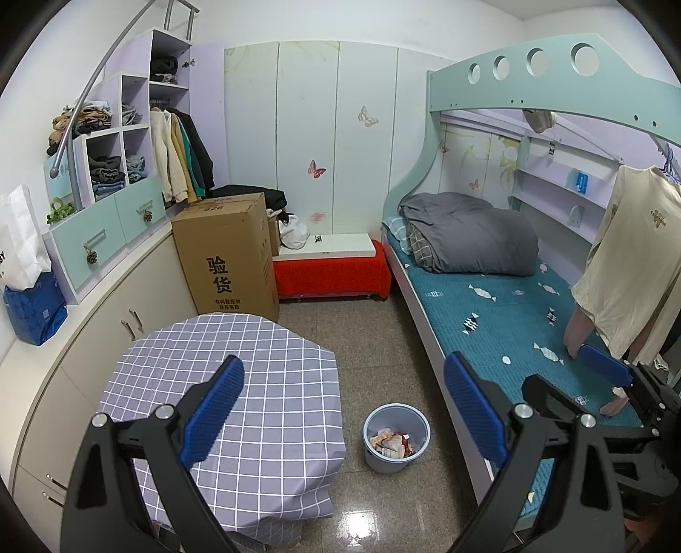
From this vantage point, how far off is the spot at pixel <411, 250>?

157 cm

Seen from the camera, which is farther off, the spot at pixel <231, 306> or the spot at pixel <442, 170>?

the spot at pixel <442, 170>

Estimate the distance from the camera to the spot at pixel <249, 498>.

29 cm

